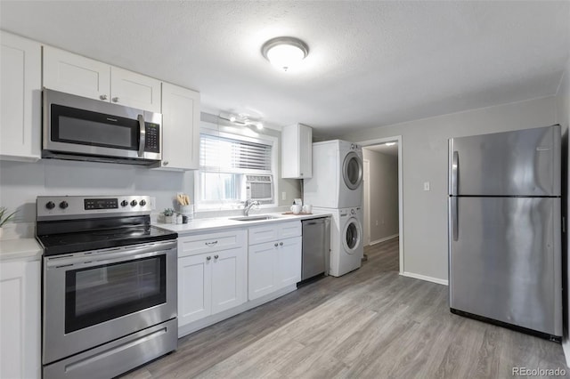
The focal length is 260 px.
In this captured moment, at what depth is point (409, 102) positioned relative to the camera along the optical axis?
2947mm

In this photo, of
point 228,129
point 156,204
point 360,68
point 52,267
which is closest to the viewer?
point 52,267

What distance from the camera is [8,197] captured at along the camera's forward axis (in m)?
1.86

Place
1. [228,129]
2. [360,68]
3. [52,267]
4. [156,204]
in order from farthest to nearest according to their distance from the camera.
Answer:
[228,129], [156,204], [360,68], [52,267]

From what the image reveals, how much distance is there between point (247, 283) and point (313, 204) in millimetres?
1800

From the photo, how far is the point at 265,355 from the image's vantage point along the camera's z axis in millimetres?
1949

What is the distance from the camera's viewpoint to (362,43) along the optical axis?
1.75 m

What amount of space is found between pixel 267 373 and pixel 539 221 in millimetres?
2471

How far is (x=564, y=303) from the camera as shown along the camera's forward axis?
224 centimetres

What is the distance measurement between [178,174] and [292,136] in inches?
70.5

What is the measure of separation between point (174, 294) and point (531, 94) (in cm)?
396

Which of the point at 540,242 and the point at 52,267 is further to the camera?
the point at 540,242

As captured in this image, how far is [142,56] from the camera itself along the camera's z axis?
6.34ft

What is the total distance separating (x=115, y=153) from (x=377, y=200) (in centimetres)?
532

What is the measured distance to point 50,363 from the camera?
150 cm

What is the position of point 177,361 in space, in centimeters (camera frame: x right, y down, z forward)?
(-78, 126, 189)

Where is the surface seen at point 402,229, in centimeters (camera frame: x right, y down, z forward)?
(173, 59, 381)

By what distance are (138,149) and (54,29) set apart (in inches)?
34.7

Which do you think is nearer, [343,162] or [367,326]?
[367,326]

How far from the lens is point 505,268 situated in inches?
89.7

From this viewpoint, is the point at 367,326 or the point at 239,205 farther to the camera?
the point at 239,205

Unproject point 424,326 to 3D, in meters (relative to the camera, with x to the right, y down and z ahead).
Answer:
(1.28, 1.26, 2.38)

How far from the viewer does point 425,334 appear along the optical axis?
224 cm
